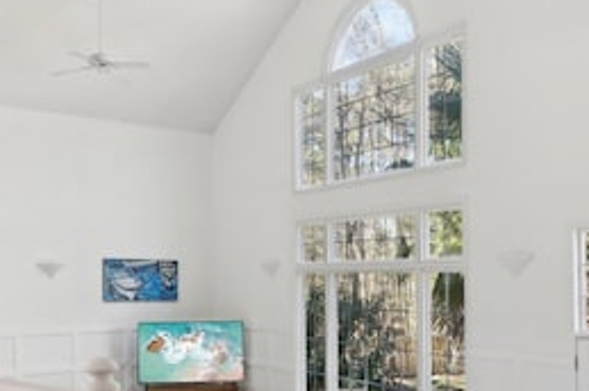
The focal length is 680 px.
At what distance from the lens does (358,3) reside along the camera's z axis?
24.8 feet

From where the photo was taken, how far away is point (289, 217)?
8143mm

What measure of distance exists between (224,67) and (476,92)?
11.9 feet

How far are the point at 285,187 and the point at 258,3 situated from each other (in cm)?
212

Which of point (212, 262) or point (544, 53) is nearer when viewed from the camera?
point (544, 53)

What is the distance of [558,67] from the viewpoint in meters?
5.51

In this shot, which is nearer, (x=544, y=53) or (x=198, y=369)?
(x=544, y=53)

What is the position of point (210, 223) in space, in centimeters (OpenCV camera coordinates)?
(-118, 43, 942)

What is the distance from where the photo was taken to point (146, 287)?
8678mm

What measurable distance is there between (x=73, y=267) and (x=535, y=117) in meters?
5.41

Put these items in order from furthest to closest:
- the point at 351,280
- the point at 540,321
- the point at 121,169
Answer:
the point at 121,169, the point at 351,280, the point at 540,321

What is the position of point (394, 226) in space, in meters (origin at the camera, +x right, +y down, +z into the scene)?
(0.99, 0.34, 6.89)

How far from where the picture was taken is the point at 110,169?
8621 mm

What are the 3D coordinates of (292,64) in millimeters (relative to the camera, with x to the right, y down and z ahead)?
(-47, -1517, 8389)

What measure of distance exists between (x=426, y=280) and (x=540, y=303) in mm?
1278

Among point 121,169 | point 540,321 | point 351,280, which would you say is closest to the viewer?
point 540,321

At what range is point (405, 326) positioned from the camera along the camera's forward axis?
6695 millimetres

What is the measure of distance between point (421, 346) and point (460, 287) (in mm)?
717

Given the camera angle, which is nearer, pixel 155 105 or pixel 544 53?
pixel 544 53

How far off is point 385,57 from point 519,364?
10.9ft

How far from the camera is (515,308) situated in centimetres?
559

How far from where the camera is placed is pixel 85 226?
27.2ft

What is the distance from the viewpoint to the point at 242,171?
902 cm
